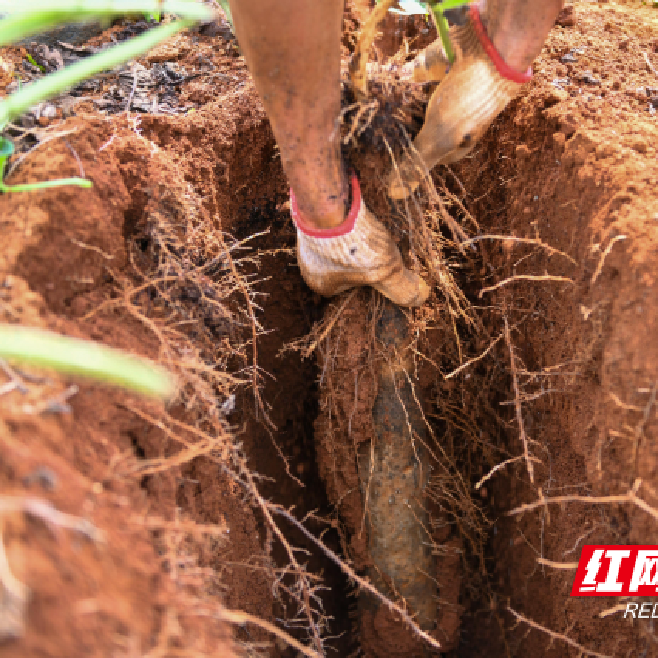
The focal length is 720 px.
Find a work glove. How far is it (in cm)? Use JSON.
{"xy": [356, 255], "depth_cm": 73.7}
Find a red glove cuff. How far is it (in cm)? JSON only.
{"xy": [334, 229], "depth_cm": 71.0}
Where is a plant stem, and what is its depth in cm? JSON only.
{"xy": [62, 81], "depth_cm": 54.5}
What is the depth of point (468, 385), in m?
0.976
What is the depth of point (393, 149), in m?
0.703
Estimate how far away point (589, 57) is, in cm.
89.1
